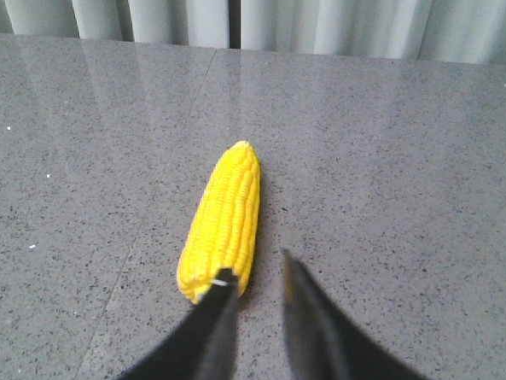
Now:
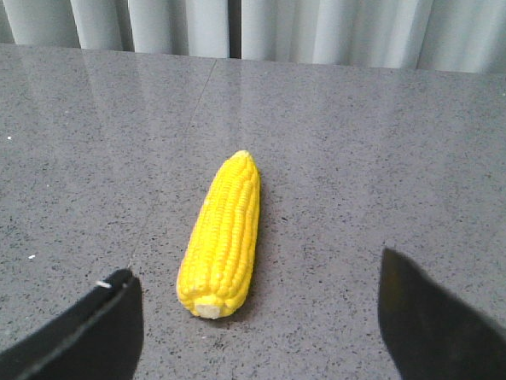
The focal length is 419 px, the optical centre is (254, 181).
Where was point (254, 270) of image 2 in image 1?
[254, 260]
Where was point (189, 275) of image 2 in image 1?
[189, 264]
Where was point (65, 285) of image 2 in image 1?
[65, 275]
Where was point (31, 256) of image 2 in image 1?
[32, 246]
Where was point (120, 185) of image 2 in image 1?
[120, 176]
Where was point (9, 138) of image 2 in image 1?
[9, 128]
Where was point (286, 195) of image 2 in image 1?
[286, 185]
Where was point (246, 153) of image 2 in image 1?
[246, 143]
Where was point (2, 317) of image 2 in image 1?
[3, 306]
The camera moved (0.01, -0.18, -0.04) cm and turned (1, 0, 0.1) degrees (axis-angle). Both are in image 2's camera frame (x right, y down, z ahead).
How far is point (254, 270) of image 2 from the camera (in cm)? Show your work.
Match in image 1: (254, 260)
Lens distortion: small
With the camera's turn undone = (254, 260) rotated by (-1, 0, -0.1) degrees = (254, 268)
Parallax in y = 268 - 270 = -2 px, too small to triangulate
Depth by eye ≈ 33.7 cm
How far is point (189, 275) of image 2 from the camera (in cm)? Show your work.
Match in image 1: (189, 264)
Lens distortion: small
With the camera's turn undone = (189, 264) rotated by (-1, 0, -0.1) degrees = (189, 272)
Parallax in y = 272 - 275 = -3 px, too small to triangulate
Depth by eye ≈ 28.1 cm
